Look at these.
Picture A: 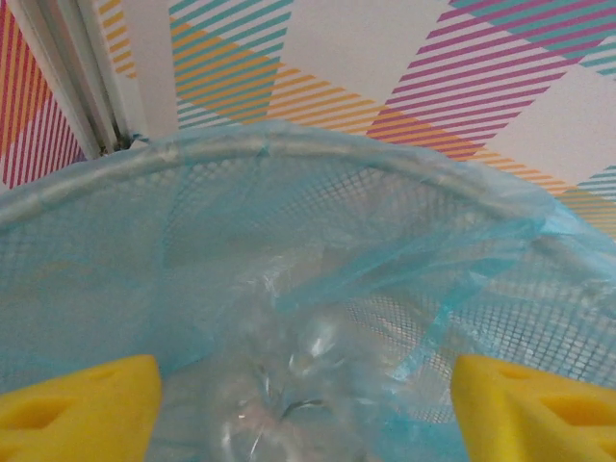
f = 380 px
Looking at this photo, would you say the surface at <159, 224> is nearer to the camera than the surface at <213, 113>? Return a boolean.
true
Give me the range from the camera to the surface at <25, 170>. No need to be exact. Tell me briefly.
Looks like 0.33 meters.
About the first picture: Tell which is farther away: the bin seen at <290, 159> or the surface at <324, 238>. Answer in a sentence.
I'd go with the surface at <324, 238>.
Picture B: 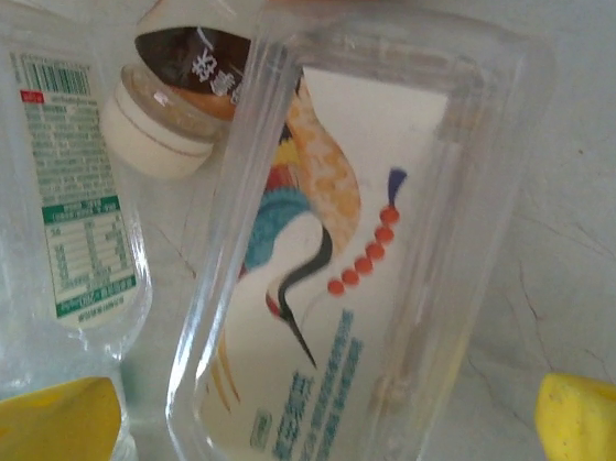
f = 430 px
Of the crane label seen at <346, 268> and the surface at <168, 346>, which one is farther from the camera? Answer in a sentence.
The surface at <168, 346> is deeper.
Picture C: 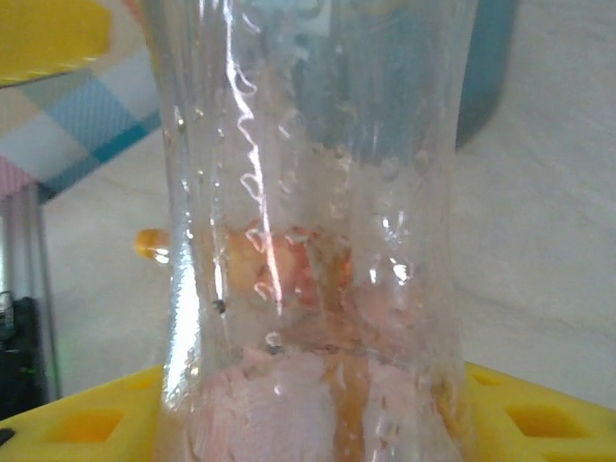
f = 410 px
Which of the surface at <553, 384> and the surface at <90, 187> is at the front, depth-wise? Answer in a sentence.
The surface at <553, 384> is closer.
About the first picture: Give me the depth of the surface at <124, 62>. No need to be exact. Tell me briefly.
Somewhere near 0.33 meters.
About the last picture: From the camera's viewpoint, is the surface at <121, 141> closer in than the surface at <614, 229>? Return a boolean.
false
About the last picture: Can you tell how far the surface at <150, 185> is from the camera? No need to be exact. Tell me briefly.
About 0.51 meters from the camera.
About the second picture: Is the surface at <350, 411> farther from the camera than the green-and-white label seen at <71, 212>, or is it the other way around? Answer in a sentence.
The more distant is the green-and-white label seen at <71, 212>.
